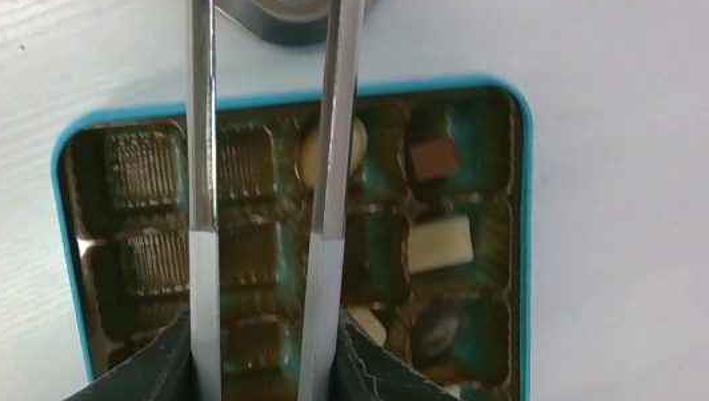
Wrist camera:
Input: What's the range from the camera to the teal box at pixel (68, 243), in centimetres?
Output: 19.6
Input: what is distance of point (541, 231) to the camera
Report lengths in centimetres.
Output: 31.1
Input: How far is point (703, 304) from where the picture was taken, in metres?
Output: 0.344
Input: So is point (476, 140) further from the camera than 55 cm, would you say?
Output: no
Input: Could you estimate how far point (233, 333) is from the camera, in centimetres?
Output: 23.5
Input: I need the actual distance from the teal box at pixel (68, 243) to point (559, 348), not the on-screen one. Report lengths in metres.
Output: 0.258
